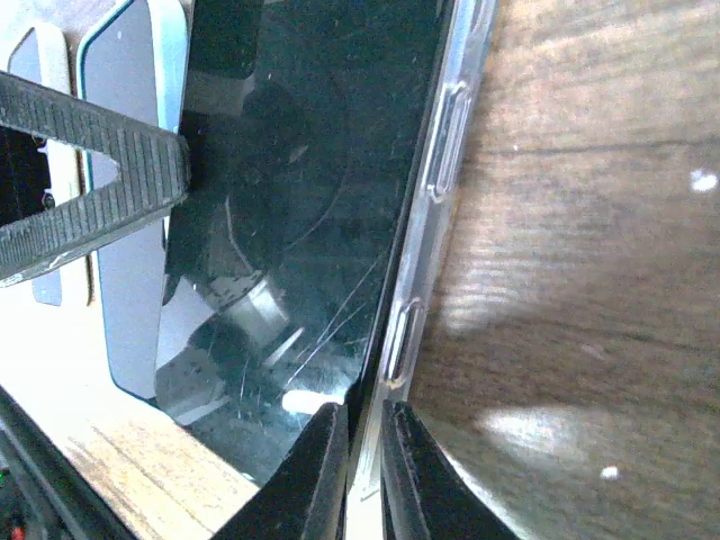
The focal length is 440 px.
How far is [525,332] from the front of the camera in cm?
8.3

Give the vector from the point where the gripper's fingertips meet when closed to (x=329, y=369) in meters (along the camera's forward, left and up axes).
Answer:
(0.006, 0.008, 0.012)

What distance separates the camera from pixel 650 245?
68 mm

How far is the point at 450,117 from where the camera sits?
8.5 centimetres

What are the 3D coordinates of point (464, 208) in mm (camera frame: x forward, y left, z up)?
(89, -22, 12)

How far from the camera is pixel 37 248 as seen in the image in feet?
0.332

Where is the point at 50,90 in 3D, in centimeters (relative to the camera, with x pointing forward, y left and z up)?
(9.5, 6.8, 3.9)

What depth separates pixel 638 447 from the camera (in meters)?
0.072

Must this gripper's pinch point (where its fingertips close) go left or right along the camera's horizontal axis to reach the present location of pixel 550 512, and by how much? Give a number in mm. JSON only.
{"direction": "right", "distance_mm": 35}

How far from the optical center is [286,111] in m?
0.101

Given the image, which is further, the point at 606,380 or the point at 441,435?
the point at 441,435

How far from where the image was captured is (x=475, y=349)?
90 mm

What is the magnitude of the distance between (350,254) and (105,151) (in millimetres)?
62

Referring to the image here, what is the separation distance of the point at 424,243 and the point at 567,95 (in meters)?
0.037

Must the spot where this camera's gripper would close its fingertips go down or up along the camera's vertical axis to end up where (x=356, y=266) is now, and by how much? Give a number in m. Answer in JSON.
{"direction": "up", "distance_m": 0.035}

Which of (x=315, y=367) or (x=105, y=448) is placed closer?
(x=315, y=367)

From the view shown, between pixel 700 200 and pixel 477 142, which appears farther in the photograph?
pixel 477 142

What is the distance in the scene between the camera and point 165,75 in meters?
0.141

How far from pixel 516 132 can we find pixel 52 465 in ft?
1.379

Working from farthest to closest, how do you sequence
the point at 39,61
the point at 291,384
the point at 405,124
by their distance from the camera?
the point at 39,61 → the point at 291,384 → the point at 405,124

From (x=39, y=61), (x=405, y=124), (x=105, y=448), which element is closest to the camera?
(x=405, y=124)

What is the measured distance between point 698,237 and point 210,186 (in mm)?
105

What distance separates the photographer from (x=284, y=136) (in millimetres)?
102

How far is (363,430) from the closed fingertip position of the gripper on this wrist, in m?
0.005

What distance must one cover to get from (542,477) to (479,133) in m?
0.067

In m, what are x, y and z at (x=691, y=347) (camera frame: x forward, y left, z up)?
(0.066, -0.051, -0.012)
